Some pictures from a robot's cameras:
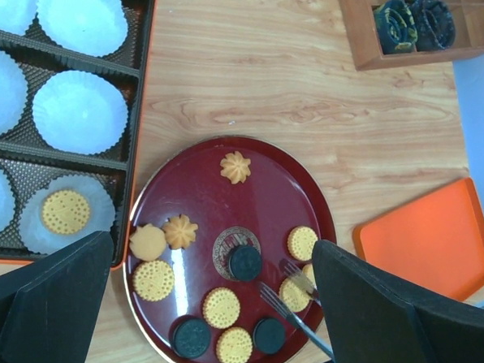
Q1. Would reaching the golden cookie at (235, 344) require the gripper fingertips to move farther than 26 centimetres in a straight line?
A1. yes

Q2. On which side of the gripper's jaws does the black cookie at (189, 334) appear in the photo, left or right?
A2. left

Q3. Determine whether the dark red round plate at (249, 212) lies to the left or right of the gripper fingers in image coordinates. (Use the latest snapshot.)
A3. right

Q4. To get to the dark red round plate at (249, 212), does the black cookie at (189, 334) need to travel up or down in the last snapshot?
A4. up

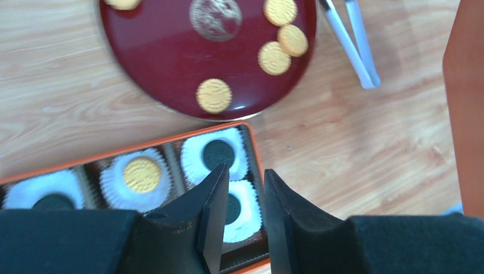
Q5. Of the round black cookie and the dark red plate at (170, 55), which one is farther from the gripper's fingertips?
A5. the dark red plate

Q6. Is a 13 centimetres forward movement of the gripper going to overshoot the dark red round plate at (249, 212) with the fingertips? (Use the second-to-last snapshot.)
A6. no

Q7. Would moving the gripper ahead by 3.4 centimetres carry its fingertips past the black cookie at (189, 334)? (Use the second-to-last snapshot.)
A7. no

